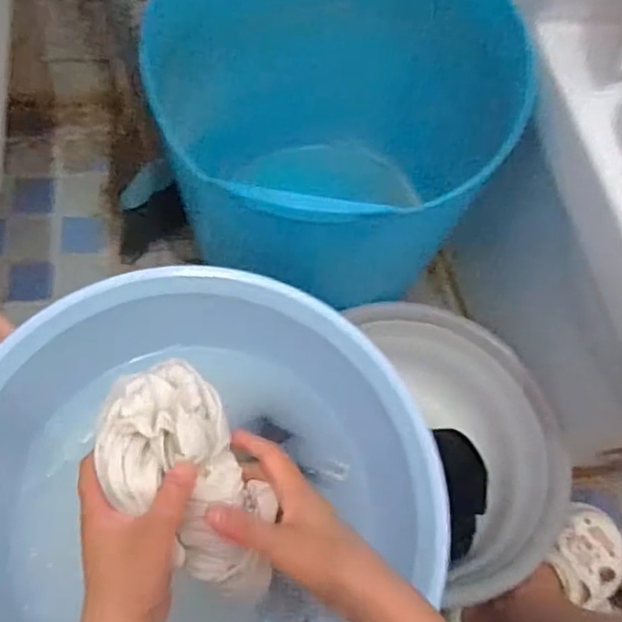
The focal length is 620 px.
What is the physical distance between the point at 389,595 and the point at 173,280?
324mm

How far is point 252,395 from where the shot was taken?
0.647 m

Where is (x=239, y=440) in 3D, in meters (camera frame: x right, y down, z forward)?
(-0.054, 0.095, 0.447)

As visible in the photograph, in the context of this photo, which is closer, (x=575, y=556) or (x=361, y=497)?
(x=361, y=497)

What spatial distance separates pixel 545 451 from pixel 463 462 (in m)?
0.098

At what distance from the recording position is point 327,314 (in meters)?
0.564

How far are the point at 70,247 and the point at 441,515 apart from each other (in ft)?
2.197

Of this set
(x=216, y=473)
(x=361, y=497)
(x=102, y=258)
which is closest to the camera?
(x=216, y=473)

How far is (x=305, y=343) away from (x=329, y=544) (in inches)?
11.12

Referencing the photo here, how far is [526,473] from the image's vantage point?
78.1cm

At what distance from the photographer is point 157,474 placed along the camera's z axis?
369 mm

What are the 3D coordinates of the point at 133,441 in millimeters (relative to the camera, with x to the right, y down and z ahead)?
(-112, 82, 376)

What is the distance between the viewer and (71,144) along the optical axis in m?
1.002

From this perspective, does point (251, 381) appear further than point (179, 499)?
Yes

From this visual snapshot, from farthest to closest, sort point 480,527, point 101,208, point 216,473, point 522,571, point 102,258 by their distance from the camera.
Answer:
1. point 101,208
2. point 102,258
3. point 480,527
4. point 522,571
5. point 216,473

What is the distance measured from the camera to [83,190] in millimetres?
986

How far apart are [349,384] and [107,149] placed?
636mm

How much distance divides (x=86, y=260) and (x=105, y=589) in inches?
24.86

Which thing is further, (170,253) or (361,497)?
(170,253)

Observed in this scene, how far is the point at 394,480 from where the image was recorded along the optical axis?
0.591 metres

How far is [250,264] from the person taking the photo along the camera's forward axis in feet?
2.650

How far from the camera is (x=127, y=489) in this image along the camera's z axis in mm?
361

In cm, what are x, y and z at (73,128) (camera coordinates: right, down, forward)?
(-40.7, -30.9, 102.9)
